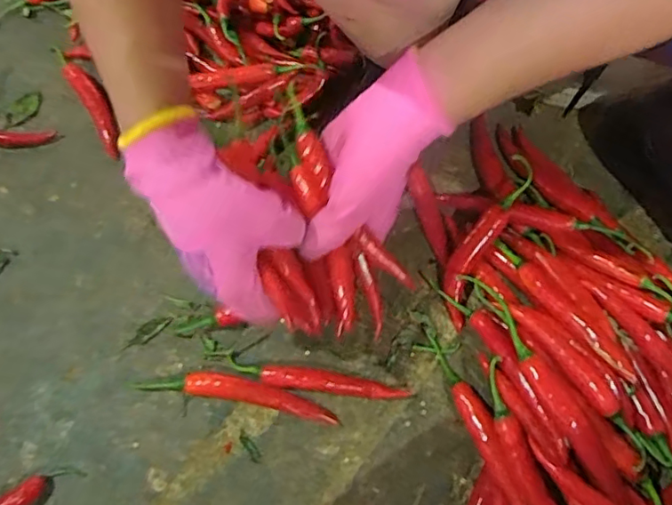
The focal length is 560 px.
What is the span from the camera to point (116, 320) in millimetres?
511

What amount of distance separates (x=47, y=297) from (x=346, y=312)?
301 mm

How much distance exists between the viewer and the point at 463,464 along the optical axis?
45.4 centimetres

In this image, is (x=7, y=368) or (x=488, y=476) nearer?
(x=488, y=476)

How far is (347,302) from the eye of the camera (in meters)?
0.410

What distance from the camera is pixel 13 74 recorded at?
2.023ft

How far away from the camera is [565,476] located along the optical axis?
1.346ft

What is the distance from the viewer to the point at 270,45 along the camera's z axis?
1.967 feet

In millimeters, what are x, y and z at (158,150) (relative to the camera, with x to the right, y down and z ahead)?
(-102, -58, 321)

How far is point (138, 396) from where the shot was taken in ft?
1.583

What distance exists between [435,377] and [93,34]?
36.1 centimetres

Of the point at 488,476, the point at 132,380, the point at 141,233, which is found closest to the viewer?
the point at 488,476

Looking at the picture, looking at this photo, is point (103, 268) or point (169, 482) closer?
point (169, 482)

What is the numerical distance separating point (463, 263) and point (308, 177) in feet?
0.552

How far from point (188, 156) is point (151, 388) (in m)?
0.245

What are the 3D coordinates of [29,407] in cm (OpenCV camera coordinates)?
(-26.3, 13.3, 48.1)

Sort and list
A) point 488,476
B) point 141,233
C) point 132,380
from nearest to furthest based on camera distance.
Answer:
1. point 488,476
2. point 132,380
3. point 141,233

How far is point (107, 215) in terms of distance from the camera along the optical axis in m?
0.553

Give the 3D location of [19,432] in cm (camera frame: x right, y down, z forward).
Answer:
(-26.9, 15.3, 47.5)

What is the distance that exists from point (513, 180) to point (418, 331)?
17.2 centimetres

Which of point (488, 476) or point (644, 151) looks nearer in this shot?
point (488, 476)

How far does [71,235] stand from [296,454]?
303 mm

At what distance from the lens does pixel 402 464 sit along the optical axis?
458mm
